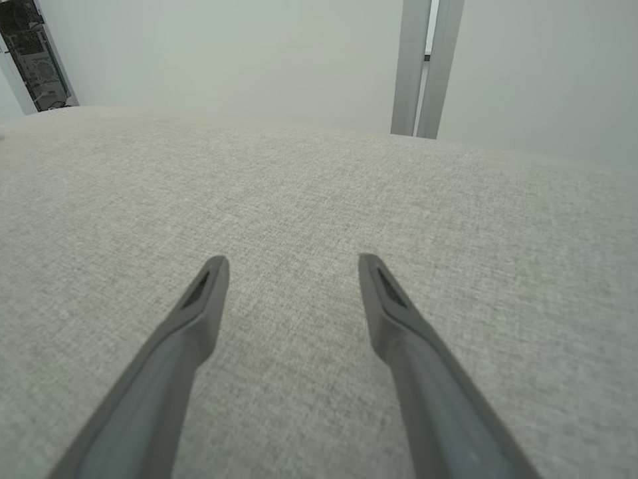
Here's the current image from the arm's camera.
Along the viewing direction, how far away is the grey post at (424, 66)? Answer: 52.0cm
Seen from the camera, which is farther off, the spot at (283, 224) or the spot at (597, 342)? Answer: the spot at (283, 224)
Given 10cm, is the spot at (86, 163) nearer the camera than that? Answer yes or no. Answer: no
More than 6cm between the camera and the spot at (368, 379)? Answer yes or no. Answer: yes
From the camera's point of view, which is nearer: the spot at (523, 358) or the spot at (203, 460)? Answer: the spot at (203, 460)
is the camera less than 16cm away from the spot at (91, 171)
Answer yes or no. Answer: no
